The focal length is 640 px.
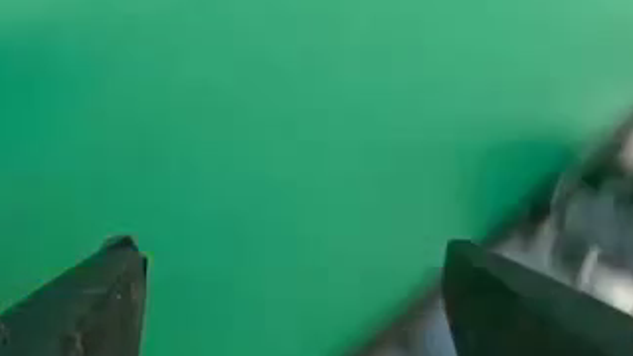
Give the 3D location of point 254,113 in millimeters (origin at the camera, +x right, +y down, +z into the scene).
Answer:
(-23, -23, 227)

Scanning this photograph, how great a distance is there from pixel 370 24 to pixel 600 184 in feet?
0.460

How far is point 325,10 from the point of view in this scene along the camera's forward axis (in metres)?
0.231

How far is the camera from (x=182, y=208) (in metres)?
0.222

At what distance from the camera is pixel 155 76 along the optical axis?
0.658 feet

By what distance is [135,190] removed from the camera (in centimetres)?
20.9

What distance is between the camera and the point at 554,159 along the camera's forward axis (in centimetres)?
34.1

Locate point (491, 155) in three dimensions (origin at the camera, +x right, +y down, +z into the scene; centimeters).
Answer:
(8.0, -1.1, 31.0)

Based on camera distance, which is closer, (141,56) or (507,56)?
(141,56)

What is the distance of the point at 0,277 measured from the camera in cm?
19.1

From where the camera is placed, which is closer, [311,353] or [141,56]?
[141,56]

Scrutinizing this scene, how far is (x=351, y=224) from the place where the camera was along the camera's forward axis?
0.893ft

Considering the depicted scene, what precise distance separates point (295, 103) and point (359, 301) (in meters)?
0.102

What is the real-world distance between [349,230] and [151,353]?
0.309 ft

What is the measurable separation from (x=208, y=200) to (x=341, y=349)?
0.351 feet

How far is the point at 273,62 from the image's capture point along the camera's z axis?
0.225m

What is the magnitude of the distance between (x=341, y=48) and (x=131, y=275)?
0.544ft

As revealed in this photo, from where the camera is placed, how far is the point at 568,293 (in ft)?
0.288

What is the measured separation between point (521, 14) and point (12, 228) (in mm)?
228

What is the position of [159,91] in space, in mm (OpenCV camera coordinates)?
(-51, -28, 203)

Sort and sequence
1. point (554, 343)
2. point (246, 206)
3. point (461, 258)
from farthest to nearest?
1. point (246, 206)
2. point (461, 258)
3. point (554, 343)

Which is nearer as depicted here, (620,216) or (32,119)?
(32,119)

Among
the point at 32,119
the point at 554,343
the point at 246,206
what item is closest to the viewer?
the point at 554,343
